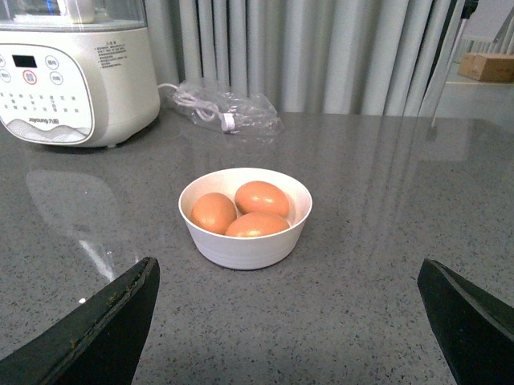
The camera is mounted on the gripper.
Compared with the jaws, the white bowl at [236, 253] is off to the left.
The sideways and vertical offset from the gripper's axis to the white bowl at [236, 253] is 2 centimeters to the left and 9 centimeters down.
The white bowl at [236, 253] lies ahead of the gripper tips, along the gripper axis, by 12 centimeters.
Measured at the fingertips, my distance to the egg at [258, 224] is 16 centimeters.
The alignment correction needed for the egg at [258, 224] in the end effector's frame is 1 centimeter to the left and 8 centimeters down.
